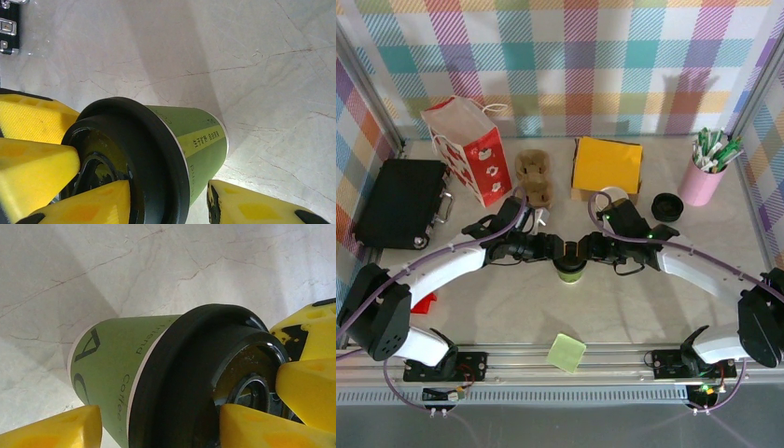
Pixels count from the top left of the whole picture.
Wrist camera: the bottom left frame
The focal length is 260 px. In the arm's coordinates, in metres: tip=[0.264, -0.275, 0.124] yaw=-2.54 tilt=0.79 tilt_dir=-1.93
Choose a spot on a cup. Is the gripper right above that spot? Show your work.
Cup: pixel (114, 359)
Going straight down, the gripper lands at: (159, 419)
Gap right in the image ≈ 0.006 m (measured parallel to the ground, though from here the point appears left of the landing spot)
Gap up in the image ≈ 0.015 m
Image right, in the arm's axes = (cos(yaw), sin(yaw)) = (cos(-2.54), sin(-2.54)) = (-0.824, -0.566)
Image up, in the arm's axes = (-sin(yaw), cos(yaw)) = (0.566, -0.824)
Move = gap right × image right + gap up × image up = 0.006 × (-0.824, -0.566) + 0.015 × (0.566, -0.824) = (0.004, -0.016) m
Goal = tip + move = (0.264, -0.275) + (0.004, -0.016) = (0.268, -0.291) m
Length of the move = √(0.004² + (-0.016)²) = 0.016 m
Lined up (within 0.02 m)? 0.016 < 0.02, so yes
